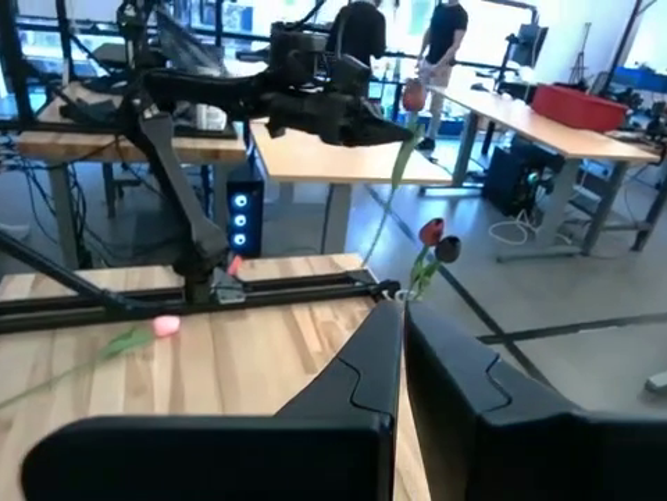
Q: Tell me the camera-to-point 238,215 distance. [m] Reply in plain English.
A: Looking through the camera, point 238,215 is about 2.51 meters away.
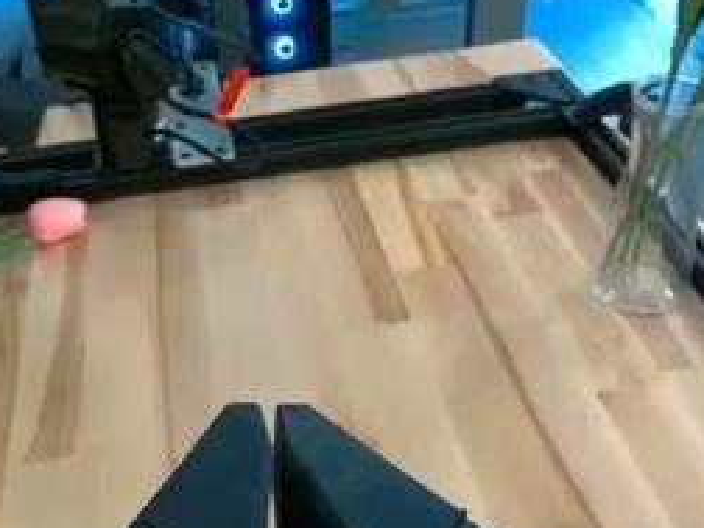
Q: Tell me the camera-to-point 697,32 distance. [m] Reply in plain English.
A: Looking through the camera, point 697,32 is about 0.51 meters away.
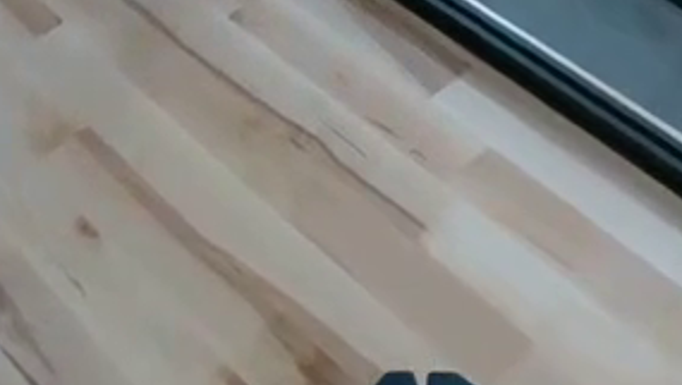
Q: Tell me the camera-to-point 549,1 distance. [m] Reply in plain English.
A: Looking through the camera, point 549,1 is about 1.80 meters away.
